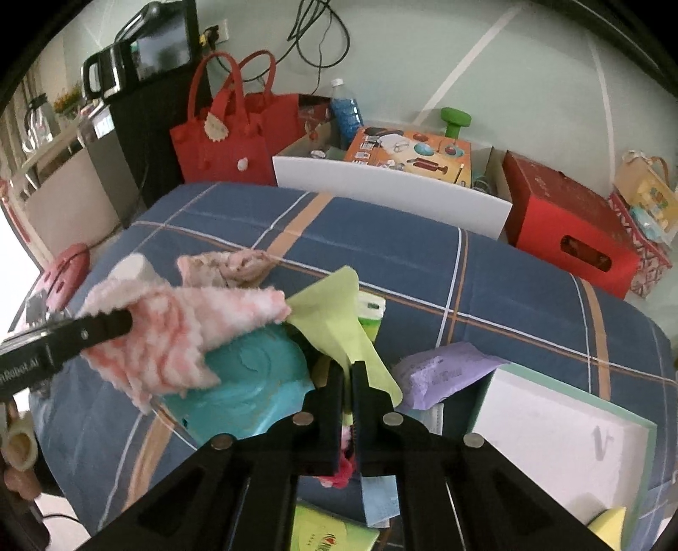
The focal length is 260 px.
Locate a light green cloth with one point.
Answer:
(335, 314)

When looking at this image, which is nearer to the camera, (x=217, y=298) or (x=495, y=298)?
(x=217, y=298)

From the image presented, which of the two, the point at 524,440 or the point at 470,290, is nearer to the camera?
the point at 524,440

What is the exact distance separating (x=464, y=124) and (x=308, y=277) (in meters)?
0.501

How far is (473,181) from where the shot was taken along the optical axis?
0.447 meters

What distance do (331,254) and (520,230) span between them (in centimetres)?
33.2

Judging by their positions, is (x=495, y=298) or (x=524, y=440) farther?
(x=495, y=298)

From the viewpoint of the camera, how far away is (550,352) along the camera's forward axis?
0.211 m

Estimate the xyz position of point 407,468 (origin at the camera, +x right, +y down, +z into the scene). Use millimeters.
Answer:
(16, 42, 53)

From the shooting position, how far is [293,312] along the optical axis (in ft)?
0.517

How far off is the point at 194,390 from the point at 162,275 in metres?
0.238

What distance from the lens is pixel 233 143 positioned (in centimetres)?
41.6

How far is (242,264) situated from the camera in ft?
0.849

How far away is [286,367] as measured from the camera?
0.432 ft

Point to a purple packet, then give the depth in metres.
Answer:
[441, 373], 0.170 metres

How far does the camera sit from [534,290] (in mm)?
262

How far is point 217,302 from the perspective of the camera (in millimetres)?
128

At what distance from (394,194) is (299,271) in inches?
7.96

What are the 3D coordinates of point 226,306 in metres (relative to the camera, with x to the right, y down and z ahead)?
(-0.062, 0.004, 0.128)
